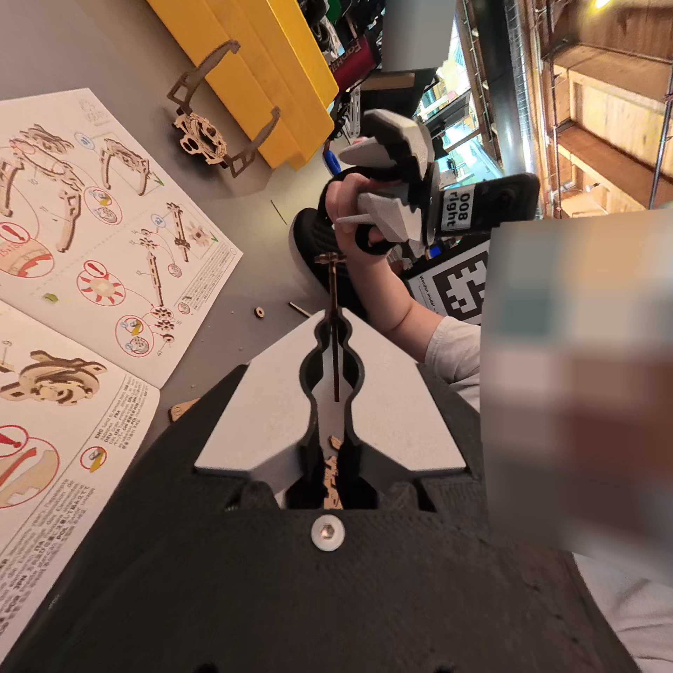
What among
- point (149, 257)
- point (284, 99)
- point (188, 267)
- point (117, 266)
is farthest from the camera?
point (284, 99)

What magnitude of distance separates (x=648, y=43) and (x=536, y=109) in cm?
186.3

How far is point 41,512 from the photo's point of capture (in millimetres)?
101

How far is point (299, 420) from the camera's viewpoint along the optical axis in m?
0.076

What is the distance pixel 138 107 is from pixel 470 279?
2.481 feet

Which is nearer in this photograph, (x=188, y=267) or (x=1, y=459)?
(x=1, y=459)

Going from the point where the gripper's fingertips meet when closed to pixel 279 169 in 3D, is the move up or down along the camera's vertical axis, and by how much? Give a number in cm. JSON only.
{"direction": "up", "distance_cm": 22.9}

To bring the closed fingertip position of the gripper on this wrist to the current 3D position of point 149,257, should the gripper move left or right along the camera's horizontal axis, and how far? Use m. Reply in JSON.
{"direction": "left", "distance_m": 0.123}

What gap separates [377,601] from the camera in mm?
43

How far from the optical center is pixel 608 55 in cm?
366.5

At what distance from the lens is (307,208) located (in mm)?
417

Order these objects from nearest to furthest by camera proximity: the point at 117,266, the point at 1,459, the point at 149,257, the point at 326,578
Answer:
1. the point at 326,578
2. the point at 1,459
3. the point at 117,266
4. the point at 149,257

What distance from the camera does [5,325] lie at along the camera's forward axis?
0.112 meters

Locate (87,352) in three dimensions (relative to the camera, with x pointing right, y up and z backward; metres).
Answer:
(-0.122, -0.008, -0.138)

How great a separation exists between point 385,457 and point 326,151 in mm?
847

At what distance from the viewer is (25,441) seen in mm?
102

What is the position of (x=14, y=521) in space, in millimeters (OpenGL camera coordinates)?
(-109, -63, -96)

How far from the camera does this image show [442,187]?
4.650 meters

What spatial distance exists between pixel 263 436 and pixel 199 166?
0.285 metres

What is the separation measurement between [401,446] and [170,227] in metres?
0.225

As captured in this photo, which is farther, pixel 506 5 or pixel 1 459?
pixel 506 5

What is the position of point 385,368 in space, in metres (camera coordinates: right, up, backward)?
(0.016, -0.011, -0.094)

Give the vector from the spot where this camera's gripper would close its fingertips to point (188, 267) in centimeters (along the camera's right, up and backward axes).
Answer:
(-11.0, 3.8, -5.9)

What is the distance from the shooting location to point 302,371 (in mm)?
93

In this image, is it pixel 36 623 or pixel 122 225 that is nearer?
pixel 36 623

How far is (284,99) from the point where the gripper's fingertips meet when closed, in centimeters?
31.3

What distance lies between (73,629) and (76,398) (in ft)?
0.346
